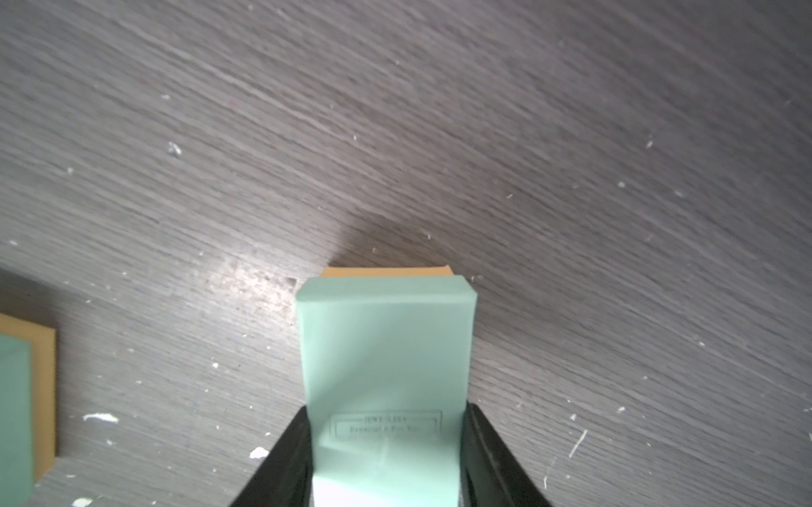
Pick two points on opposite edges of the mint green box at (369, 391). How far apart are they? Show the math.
Real span ≈ 4.5 cm
Endpoints: (305, 391), (466, 391)
Span in the image = 466 - 305 = 161 px
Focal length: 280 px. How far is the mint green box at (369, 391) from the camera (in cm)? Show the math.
Depth = focal length × real span / span in the image = 280 × 4.5 / 161 = 7.8 cm
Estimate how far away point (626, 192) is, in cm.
10.3
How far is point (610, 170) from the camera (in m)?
0.101
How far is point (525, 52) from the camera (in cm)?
9.1
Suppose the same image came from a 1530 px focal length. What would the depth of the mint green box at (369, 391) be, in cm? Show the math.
Depth = focal length × real span / span in the image = 1530 × 4.5 / 161 = 42.8 cm
